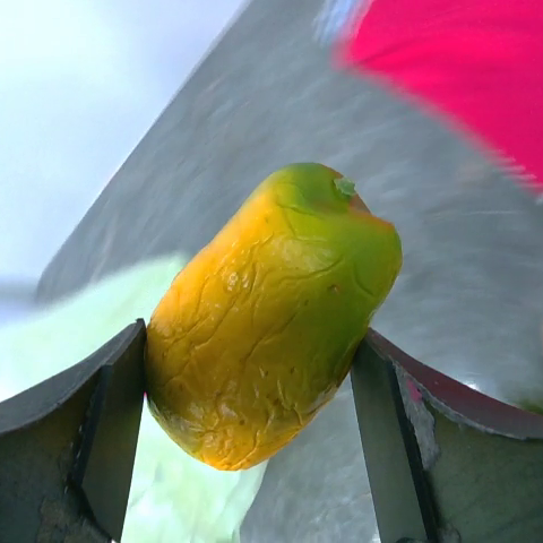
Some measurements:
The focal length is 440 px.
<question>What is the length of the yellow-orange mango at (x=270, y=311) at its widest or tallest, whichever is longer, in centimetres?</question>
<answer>8.6</answer>
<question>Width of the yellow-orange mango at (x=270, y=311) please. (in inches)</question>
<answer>2.1</answer>
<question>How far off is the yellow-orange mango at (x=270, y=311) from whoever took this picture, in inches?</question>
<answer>4.3</answer>
